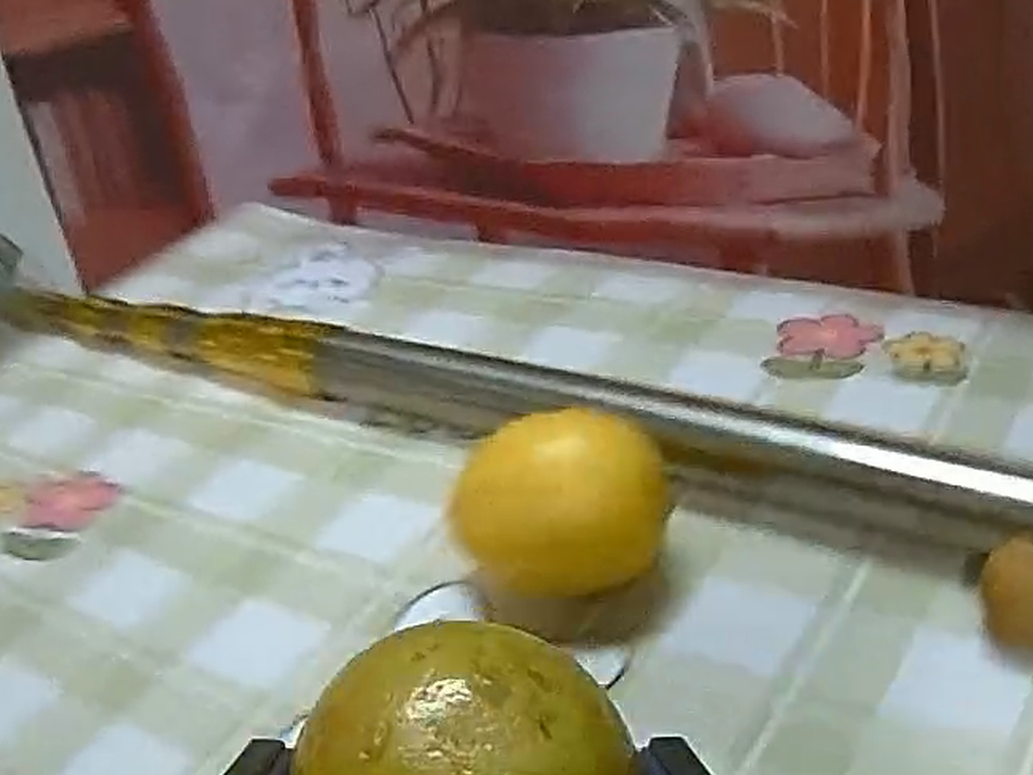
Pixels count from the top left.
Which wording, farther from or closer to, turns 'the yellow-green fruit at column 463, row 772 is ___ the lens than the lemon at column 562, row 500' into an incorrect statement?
farther from

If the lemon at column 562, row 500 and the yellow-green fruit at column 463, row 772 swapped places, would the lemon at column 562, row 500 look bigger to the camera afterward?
yes

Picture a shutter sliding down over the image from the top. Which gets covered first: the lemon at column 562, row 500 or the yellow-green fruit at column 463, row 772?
the lemon

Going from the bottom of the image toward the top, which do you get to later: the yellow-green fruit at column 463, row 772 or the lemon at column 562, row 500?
the lemon

